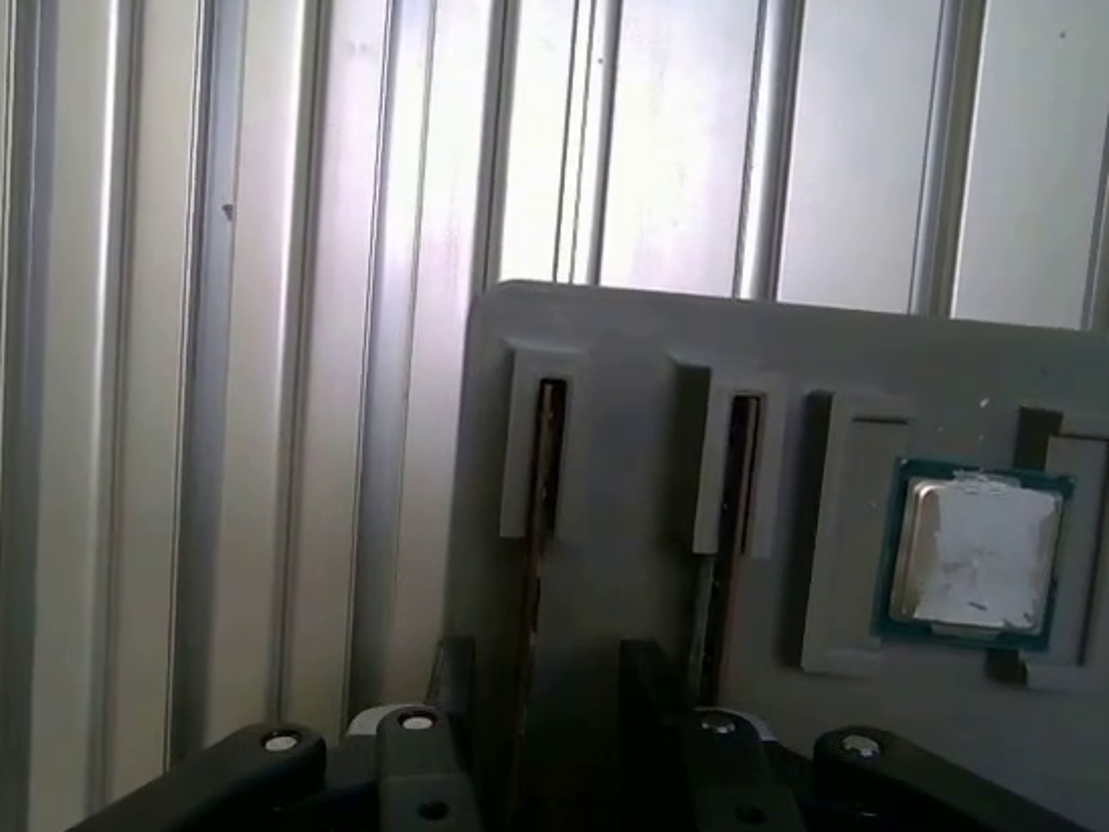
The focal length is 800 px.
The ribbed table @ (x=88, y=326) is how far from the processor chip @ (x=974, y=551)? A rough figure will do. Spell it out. nineteen centimetres
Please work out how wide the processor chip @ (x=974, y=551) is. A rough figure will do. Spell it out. four centimetres
